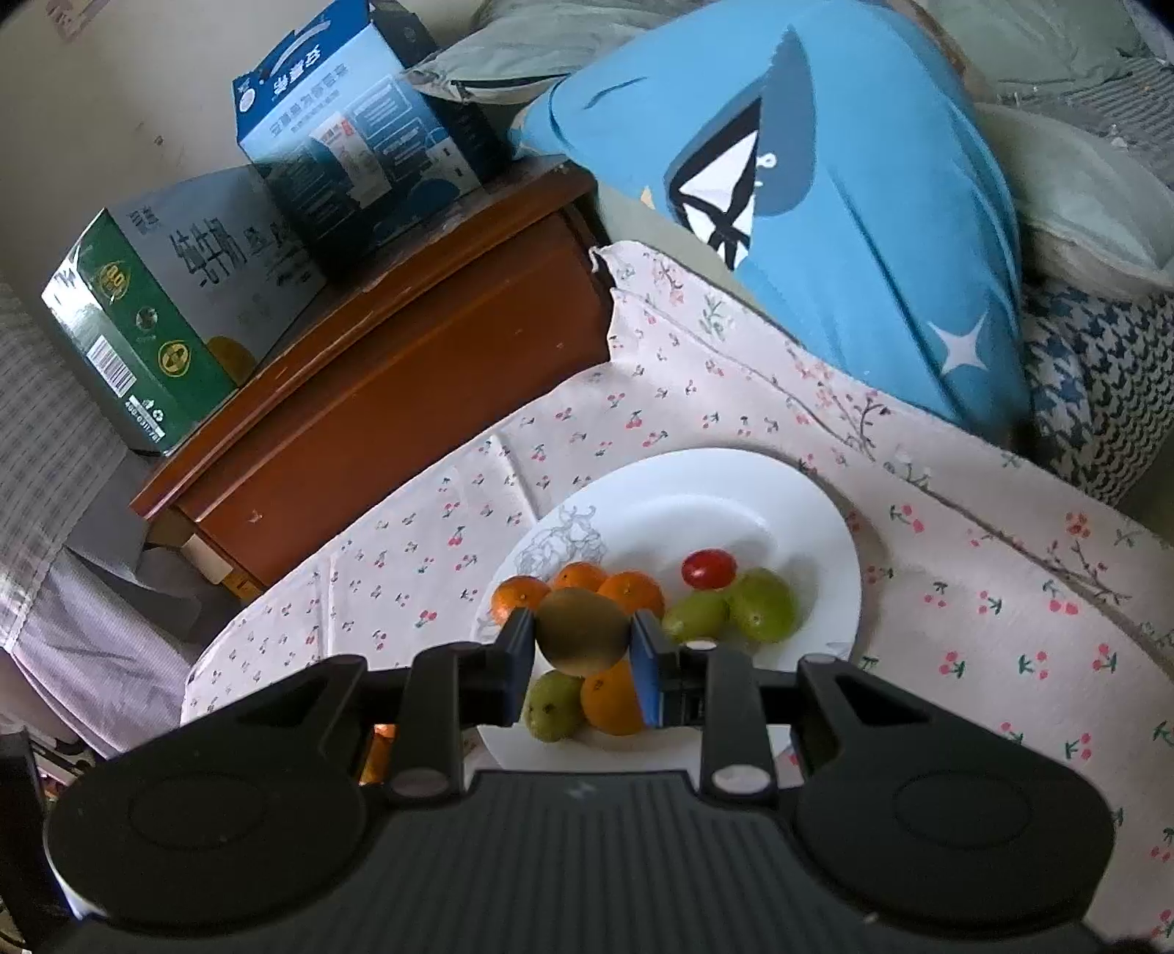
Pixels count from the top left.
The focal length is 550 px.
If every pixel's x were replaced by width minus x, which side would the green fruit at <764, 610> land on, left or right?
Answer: left
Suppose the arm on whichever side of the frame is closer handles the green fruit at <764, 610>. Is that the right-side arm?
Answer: yes
